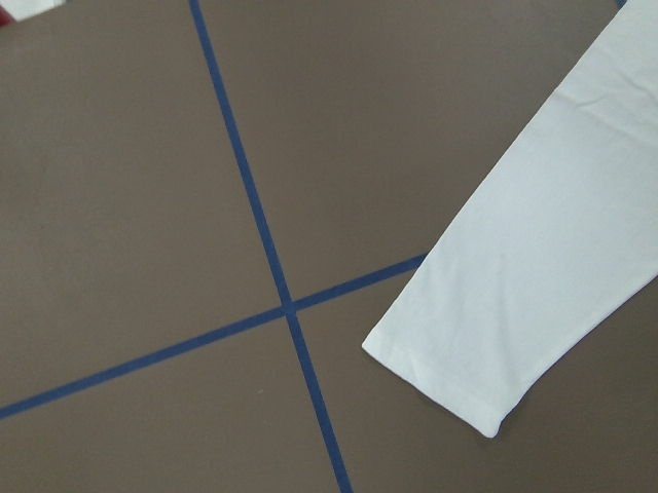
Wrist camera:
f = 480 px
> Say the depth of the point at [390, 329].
~16.7 inches
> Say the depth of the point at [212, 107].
~19.0 inches
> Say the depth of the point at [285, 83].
~19.0 inches
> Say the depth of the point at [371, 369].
~16.4 inches
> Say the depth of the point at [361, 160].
~18.0 inches
